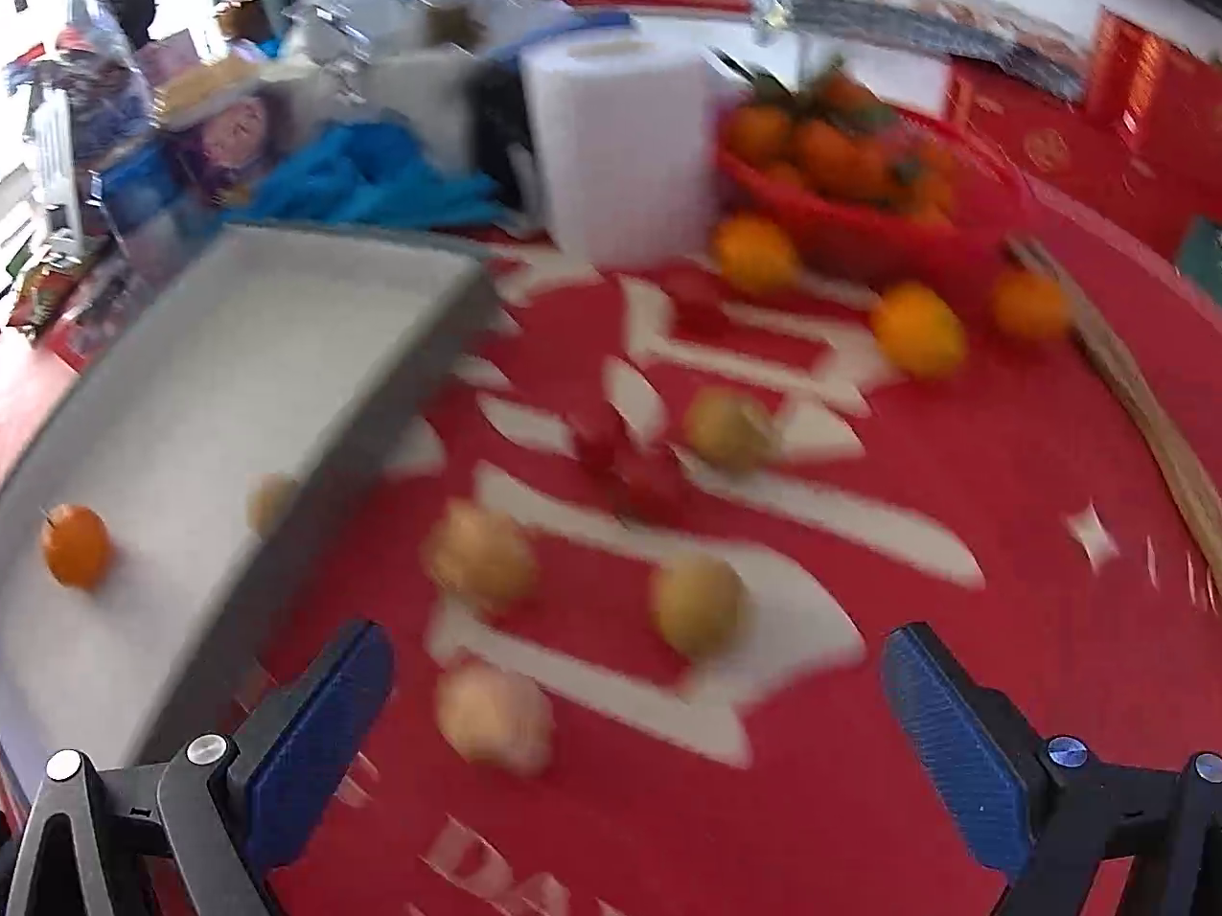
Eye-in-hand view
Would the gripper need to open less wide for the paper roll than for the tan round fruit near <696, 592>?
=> no
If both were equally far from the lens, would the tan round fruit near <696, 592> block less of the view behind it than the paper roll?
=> yes
